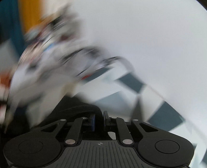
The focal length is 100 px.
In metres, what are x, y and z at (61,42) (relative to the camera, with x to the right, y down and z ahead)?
(-0.294, -0.301, 0.610)

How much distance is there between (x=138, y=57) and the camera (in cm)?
32.2

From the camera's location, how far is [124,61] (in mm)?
376

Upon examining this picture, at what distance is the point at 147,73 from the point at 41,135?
0.343 metres

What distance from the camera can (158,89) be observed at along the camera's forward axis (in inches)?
12.19

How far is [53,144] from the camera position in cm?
4.7

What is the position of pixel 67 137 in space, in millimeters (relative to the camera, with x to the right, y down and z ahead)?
(-25, 37, 57)

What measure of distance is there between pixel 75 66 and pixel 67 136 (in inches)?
16.73

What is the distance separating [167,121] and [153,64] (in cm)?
19.5

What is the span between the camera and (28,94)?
0.310 meters

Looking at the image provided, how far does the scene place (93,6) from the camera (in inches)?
12.96

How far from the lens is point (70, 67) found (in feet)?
1.467

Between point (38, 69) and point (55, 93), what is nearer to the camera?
point (55, 93)

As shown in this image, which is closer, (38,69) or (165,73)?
(165,73)

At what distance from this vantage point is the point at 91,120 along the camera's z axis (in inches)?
3.64

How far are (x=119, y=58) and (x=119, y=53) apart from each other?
2.3 centimetres

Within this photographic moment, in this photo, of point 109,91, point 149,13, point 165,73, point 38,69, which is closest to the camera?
point 149,13
